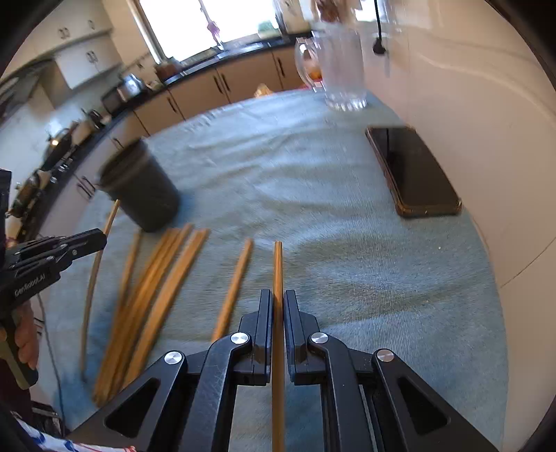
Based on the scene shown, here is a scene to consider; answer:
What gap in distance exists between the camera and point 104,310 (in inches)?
7.81

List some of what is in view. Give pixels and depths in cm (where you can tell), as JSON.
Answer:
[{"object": "bright window", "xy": [195, 24]}, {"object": "blue-cloth tabletop", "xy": [295, 167], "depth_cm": 24.7}, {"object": "black smartphone", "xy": [411, 170], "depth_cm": 19.2}, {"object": "clear glass mug", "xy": [342, 66]}, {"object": "black kitchen counter", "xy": [222, 58]}, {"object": "cream wall", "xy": [468, 87]}]

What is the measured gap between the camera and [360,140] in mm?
253

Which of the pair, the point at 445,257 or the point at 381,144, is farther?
the point at 381,144

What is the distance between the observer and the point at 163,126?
130.7 centimetres

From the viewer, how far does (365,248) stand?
0.169 meters

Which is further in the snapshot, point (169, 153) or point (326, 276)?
point (169, 153)

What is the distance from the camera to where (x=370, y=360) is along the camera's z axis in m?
0.064

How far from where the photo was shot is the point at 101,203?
1.180 feet

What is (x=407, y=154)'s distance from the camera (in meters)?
0.207

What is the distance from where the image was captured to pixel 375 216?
18.4cm

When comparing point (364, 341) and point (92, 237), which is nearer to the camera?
point (364, 341)

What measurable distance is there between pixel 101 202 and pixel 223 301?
0.422m

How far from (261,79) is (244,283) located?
4.558 ft

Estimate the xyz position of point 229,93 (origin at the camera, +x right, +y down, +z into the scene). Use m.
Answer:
(-0.298, -0.975, 1.151)

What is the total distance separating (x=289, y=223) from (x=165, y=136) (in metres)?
0.459

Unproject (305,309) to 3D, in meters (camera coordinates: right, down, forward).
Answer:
(0.024, 0.052, 0.154)

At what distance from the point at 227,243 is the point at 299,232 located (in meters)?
0.071
